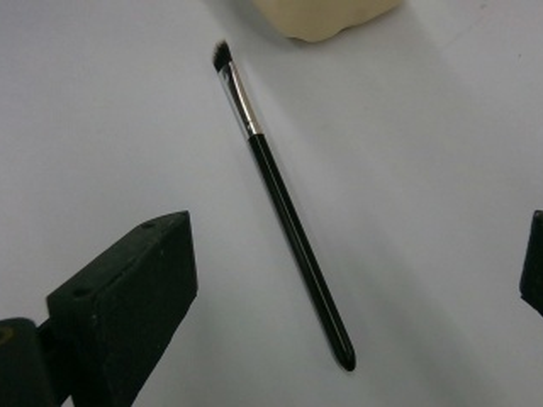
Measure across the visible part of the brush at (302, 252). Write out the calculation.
True span ~ 15.9 cm
Opposite edges: (217, 46), (352, 371)
Span in the image = sqrt((352 - 217)**2 + (371 - 46)**2) = 352 px
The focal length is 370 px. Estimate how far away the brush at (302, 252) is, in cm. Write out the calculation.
Depth = focal length * true span / span in the image = 370 * 15.9 / 352 = 16.7 cm
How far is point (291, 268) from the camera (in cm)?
14.8
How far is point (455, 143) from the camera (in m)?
0.176
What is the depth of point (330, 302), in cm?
14.4
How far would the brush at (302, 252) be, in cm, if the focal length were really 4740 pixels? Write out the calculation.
Depth = focal length * true span / span in the image = 4740 * 15.9 / 352 = 214.1 cm
